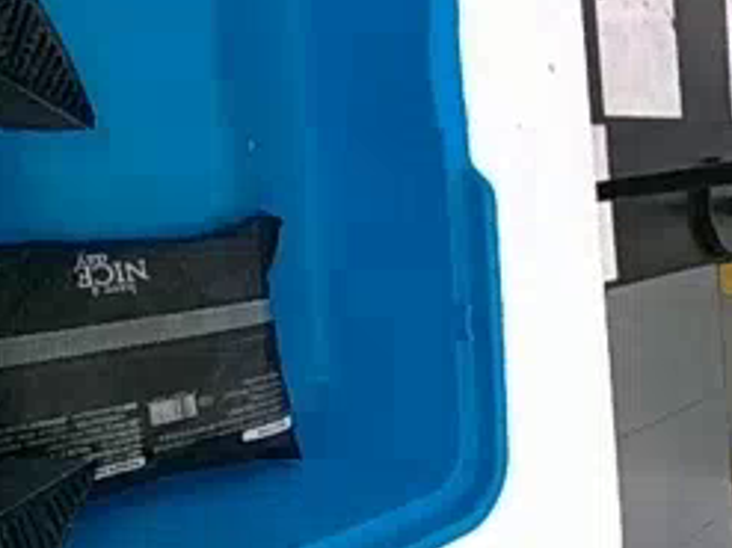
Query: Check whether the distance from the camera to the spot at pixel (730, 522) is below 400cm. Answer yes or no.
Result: yes
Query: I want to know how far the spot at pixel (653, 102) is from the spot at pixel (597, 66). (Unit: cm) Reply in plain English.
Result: Just about 27cm.
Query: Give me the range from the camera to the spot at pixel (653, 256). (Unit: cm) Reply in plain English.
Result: Maybe 184cm.
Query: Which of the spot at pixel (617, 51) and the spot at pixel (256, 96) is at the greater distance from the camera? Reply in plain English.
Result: The spot at pixel (617, 51), by depth.
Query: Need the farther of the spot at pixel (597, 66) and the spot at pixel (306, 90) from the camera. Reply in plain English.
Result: The spot at pixel (597, 66) is deeper.
